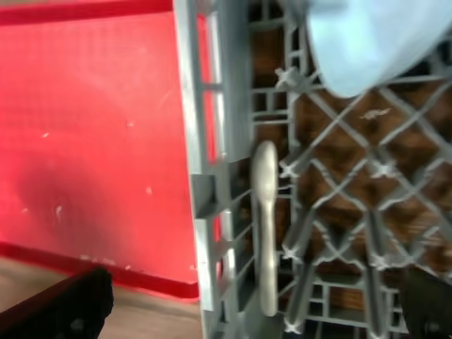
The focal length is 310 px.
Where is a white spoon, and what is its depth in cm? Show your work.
Pixel: (266, 226)
Opposite edges: (264, 141), (264, 313)
Size in the image = 313 − 141 = 172 px
True size ≈ 15.6 cm
Depth = focal length × true size ÷ size in the image = 310 × 15.6 ÷ 172 = 28.1 cm
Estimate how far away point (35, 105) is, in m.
0.348
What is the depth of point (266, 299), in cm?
27.4
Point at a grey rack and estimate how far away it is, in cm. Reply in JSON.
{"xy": [206, 141], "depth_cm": 19.1}
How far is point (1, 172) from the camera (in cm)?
38.6
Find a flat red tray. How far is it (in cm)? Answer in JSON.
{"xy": [61, 133], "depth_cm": 34.4}
